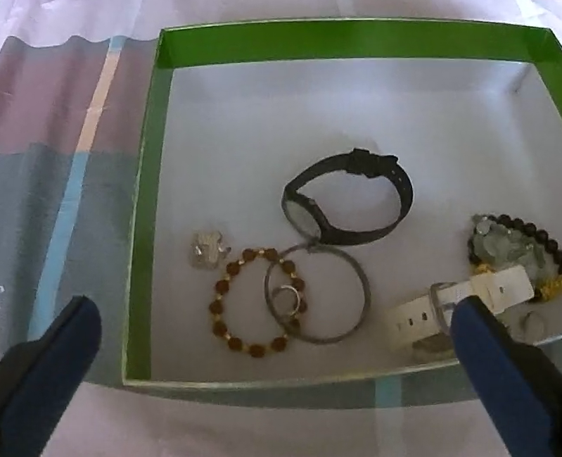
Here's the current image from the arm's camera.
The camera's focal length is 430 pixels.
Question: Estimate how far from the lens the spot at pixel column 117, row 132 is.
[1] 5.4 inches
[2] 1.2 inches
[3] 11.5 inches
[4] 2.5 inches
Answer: [3] 11.5 inches

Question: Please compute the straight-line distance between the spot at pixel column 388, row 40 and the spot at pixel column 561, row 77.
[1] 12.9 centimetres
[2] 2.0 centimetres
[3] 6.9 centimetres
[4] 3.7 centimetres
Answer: [1] 12.9 centimetres

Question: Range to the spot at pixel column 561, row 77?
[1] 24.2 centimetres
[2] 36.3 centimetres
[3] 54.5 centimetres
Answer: [1] 24.2 centimetres

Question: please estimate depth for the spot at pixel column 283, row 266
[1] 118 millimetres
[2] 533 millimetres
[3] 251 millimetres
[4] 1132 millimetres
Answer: [3] 251 millimetres

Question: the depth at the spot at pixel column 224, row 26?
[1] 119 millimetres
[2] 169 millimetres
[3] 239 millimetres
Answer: [3] 239 millimetres

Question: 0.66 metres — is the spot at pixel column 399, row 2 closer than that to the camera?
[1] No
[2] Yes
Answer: [2] Yes

